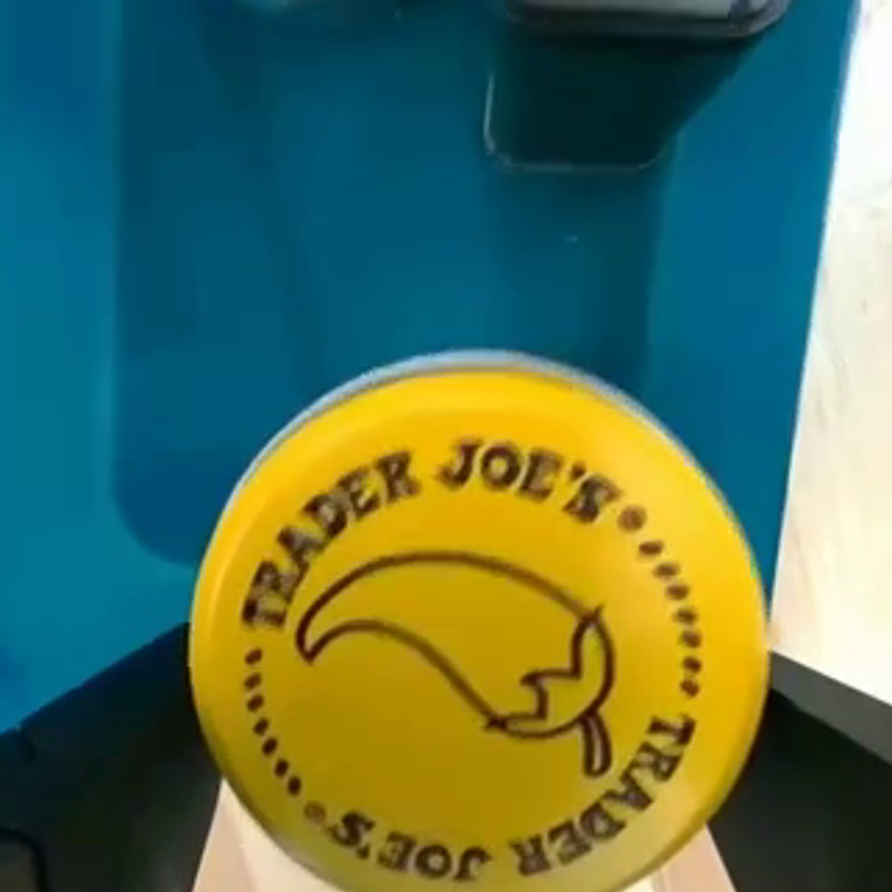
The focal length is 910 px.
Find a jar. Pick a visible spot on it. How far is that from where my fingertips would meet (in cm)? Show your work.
Where the fingertips would meet: pixel (458, 658), depth ≈ 10.9 cm
Jar: pixel (476, 659), depth ≈ 7.3 cm
Ahead = object depth − fingertip depth = 7.3 − 10.9 = -3.6 cm
Right of the fingertips ≈ -0.2 cm
Down from the fingertips ≈ -0.6 cm
Total distance = √(ahead² + right² + down²) = √((-3.6)² + (-0.2)² + (-0.6)²) = 3.7 cm
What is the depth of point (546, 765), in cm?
7.5
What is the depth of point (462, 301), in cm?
17.4
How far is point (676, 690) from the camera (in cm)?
7.3
